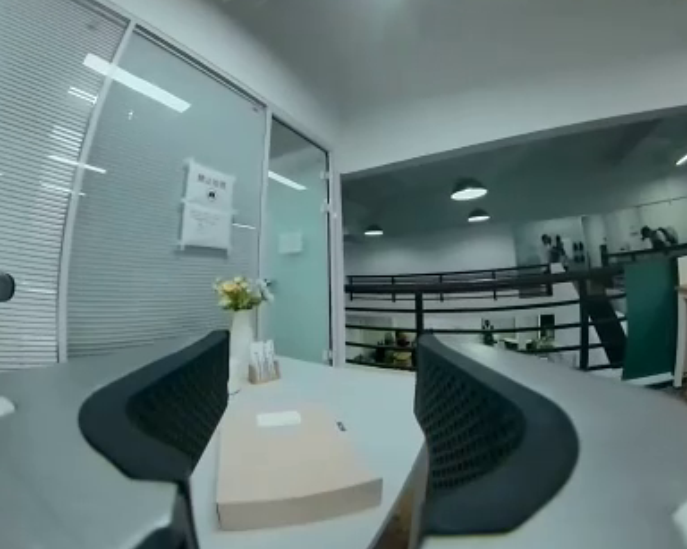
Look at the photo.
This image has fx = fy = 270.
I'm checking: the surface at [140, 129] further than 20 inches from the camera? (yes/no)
Yes
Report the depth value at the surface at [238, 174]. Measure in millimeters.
~1516 millimeters
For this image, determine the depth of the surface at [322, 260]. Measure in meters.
~2.404 meters
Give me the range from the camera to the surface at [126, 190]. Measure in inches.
~37.8 inches
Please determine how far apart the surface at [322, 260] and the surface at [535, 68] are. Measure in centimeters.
~254.2 centimeters
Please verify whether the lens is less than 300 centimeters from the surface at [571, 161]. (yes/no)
No
